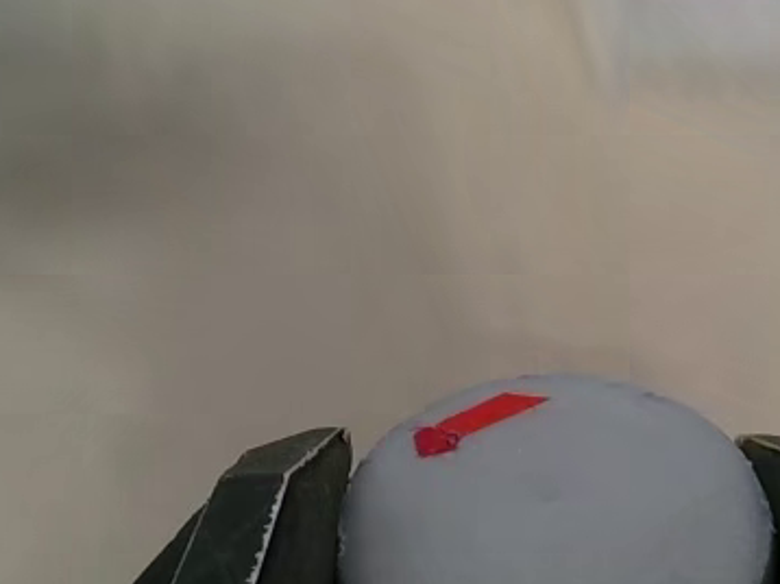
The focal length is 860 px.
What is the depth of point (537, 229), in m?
0.148
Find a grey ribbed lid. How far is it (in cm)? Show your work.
Location: (556, 569)
Endpoints: (340, 560), (770, 560)
Apparent span = 770 - 340 = 430 px
Real span: about 4.3 cm
Distance = focal length * real span / apparent span = 860 * 4.3 / 430 = 8.6 cm
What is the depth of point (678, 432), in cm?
9.5
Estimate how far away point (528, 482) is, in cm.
9.0
